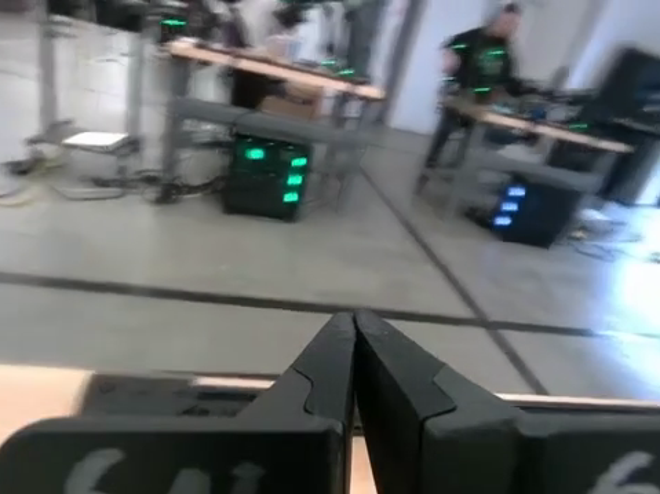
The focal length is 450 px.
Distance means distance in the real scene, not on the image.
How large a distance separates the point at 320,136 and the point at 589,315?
1.819 metres

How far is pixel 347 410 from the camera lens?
6.5 centimetres

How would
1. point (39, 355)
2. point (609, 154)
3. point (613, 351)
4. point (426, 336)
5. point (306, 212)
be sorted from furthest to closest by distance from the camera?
point (609, 154) → point (306, 212) → point (613, 351) → point (426, 336) → point (39, 355)

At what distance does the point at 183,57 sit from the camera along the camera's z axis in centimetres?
240.0

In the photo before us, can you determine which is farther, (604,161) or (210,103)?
(604,161)

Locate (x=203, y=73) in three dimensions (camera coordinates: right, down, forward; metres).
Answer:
(-0.773, -1.056, 2.686)

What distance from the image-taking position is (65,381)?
0.251m

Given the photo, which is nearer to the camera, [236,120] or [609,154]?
[236,120]

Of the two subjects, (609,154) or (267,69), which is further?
(609,154)

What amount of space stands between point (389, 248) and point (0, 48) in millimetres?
5031

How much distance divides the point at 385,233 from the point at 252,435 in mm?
2887

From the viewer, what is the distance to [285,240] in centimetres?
244.6

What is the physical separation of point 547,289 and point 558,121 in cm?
136.7

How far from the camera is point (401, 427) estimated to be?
0.069 m

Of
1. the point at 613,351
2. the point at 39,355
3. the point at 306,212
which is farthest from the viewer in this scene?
the point at 306,212

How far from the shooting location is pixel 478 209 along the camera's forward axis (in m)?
3.549

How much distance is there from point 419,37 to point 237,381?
5.750 m

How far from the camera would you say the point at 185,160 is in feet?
9.333

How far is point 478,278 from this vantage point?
261.9 centimetres

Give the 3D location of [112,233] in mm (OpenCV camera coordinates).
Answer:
(-1032, -66, 2063)

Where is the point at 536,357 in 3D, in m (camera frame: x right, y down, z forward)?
(0.921, 0.493, 2.023)

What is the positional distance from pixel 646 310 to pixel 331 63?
247.1 cm

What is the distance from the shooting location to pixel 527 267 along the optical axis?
2955 millimetres
